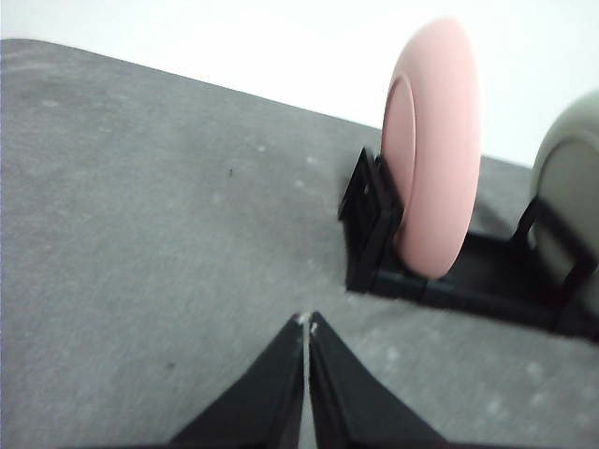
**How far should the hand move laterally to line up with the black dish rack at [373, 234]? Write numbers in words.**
right five centimetres

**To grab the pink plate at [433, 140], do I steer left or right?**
right

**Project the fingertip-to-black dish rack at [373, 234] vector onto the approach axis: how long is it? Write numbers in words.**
nineteen centimetres

